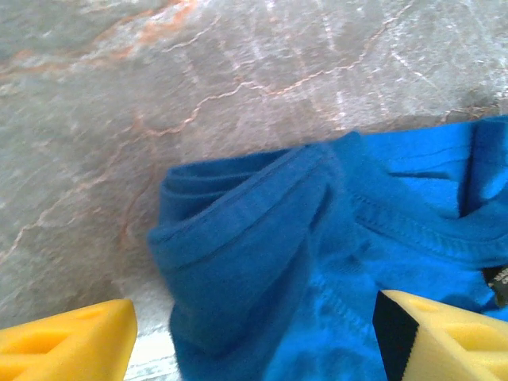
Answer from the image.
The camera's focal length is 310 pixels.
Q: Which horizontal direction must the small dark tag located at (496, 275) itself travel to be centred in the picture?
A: Left
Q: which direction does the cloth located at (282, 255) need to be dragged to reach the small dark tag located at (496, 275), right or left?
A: Right
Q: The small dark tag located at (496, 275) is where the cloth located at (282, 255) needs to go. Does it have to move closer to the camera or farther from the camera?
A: Farther
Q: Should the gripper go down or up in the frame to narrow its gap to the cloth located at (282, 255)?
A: Up
